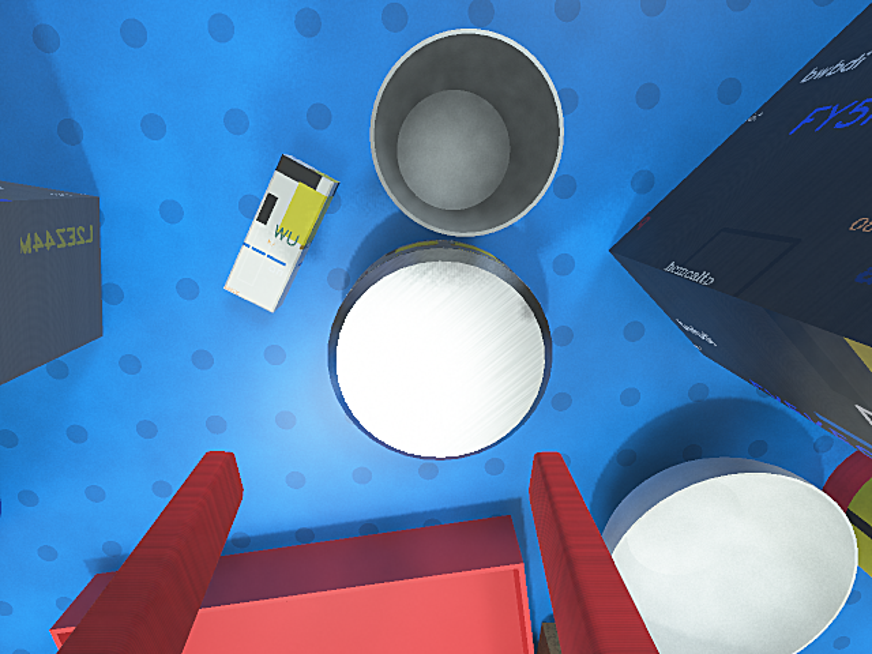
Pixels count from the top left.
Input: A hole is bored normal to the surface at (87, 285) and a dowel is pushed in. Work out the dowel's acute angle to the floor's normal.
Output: 90°
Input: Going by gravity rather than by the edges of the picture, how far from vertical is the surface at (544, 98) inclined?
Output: 1°
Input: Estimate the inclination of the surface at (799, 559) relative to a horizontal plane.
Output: 55°
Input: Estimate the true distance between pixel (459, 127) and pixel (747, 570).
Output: 25 cm
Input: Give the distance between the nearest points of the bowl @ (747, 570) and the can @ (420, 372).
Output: 6 cm
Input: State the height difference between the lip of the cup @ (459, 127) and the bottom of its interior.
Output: 6 cm
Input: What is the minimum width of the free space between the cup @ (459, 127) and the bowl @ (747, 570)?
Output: 13 cm
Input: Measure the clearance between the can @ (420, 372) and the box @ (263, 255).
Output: 2 cm
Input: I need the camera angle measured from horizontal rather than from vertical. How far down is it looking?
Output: 73°
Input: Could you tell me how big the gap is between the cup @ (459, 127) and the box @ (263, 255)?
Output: 2 cm
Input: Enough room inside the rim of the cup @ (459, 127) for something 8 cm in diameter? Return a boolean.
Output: false
